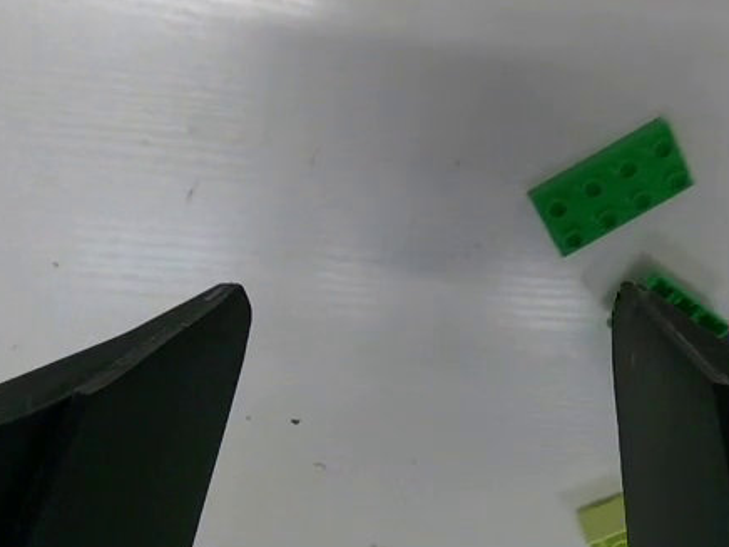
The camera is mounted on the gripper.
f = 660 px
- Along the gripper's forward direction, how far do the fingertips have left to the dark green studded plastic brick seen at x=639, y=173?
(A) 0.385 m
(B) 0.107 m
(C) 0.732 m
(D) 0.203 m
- B
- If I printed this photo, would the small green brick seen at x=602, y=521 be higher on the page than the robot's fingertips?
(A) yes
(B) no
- B
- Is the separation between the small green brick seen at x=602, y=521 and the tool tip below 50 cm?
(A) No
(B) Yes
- B
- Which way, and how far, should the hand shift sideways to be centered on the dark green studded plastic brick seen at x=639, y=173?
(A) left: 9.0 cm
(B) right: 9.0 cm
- B
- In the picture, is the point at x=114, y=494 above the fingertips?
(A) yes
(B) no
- B
